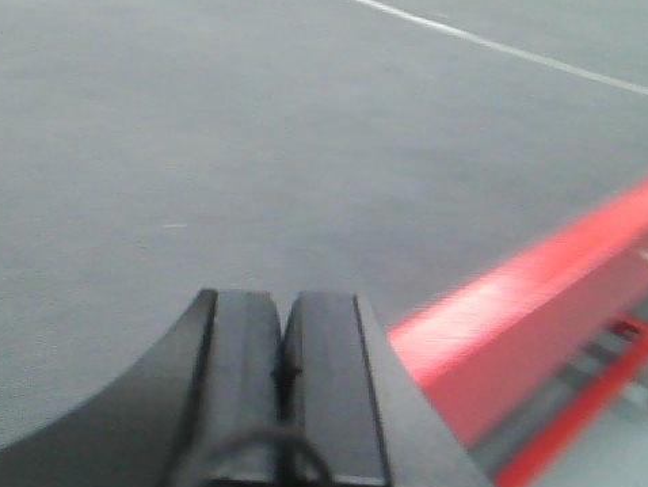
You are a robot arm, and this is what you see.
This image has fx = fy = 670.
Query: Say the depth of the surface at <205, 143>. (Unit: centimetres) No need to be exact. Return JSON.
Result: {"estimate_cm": 50}
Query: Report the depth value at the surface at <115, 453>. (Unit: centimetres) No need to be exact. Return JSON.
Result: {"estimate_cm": 7}
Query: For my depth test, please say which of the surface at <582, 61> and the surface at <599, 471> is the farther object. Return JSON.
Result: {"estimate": "surface at <599, 471>"}
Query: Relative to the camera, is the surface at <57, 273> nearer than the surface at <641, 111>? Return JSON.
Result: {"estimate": true}
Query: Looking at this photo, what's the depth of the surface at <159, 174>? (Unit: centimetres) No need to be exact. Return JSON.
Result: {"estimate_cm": 45}
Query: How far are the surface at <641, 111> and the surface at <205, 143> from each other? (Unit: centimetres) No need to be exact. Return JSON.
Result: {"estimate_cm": 47}
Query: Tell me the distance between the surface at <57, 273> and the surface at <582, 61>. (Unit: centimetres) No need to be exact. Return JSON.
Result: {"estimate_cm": 75}
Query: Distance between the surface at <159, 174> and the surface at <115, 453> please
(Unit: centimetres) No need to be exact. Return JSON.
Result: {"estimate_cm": 39}
